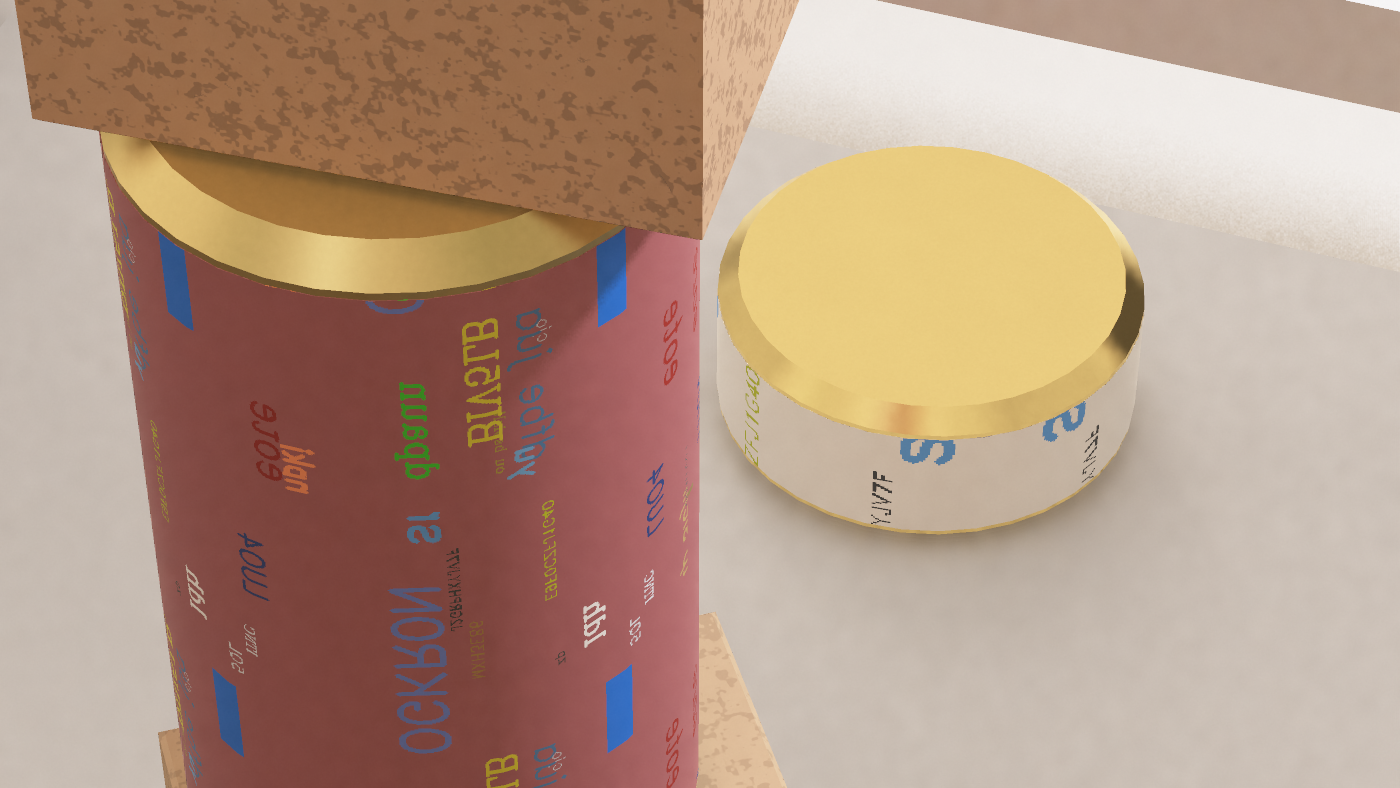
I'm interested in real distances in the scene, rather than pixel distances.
The direct distance between pixel x=680, y=314 and pixel x=377, y=708 works out to 0.059 metres.
The picture puts the can at x=928, y=339 at a depth of 0.777 metres.
Along the camera's viewing axis, pixel x=666, y=682 is 0.483 metres out.
The picture puts pixel x=483, y=236 at a depth of 0.416 metres.
Between pixel x=377, y=708 and pixel x=952, y=603, the object deeper in the scene is pixel x=952, y=603.
Pixel x=680, y=314 has a depth from the camera of 0.446 metres.
